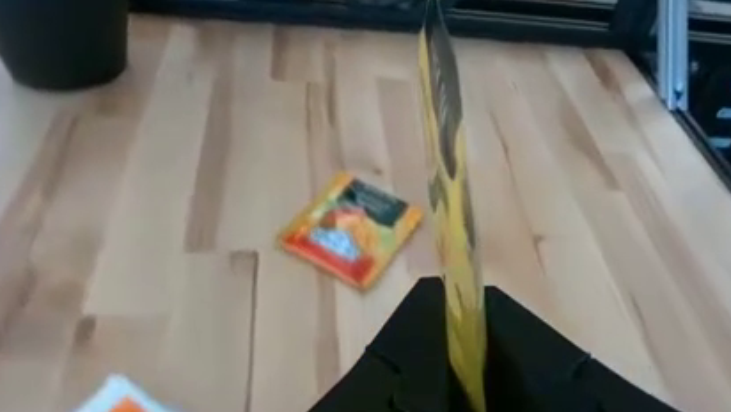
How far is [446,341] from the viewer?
3.19 inches

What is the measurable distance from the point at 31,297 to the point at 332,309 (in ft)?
0.51

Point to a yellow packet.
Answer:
(448, 203)

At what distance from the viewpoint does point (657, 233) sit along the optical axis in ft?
1.28

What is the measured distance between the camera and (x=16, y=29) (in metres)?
0.39

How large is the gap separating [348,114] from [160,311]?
21.4 cm

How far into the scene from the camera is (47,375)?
0.922ft

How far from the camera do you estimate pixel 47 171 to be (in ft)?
1.24

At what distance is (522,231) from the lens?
0.38 metres

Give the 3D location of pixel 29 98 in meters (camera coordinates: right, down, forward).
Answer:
(-0.238, -0.076, 0.427)

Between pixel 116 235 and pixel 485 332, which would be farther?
pixel 116 235

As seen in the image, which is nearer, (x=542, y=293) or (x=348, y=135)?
(x=542, y=293)

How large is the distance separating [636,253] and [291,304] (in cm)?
23.1

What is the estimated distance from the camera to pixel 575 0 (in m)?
0.61

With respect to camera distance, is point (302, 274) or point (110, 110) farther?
point (110, 110)

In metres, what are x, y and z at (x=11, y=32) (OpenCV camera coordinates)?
(-0.231, -0.113, 0.395)

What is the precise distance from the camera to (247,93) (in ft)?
1.51

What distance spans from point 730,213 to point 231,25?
0.45m
